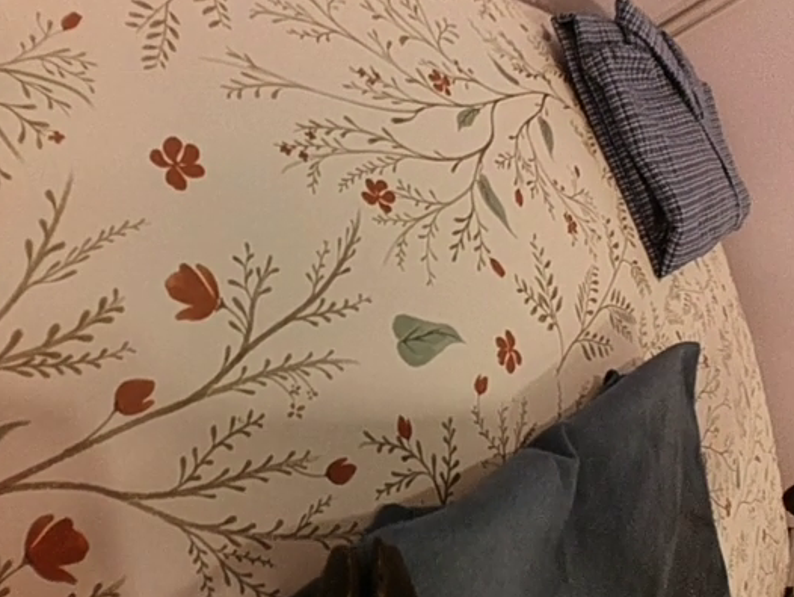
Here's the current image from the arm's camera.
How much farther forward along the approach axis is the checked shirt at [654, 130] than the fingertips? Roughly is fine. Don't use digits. Eleven inches.
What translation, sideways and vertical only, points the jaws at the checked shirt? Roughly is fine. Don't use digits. Right: eight inches, up: three inches.
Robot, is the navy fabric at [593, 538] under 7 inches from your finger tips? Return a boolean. True
